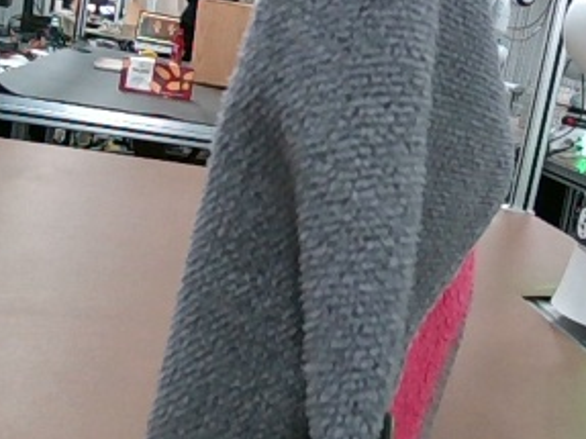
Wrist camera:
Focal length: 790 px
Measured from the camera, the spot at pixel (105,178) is 128 cm away.
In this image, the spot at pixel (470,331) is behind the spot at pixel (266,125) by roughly 69 cm.
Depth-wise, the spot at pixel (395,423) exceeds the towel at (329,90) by 3 cm.
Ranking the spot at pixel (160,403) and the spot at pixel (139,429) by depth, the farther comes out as the spot at pixel (139,429).
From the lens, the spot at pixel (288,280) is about 15 cm away.
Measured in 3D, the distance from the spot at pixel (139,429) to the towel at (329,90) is 45 cm.
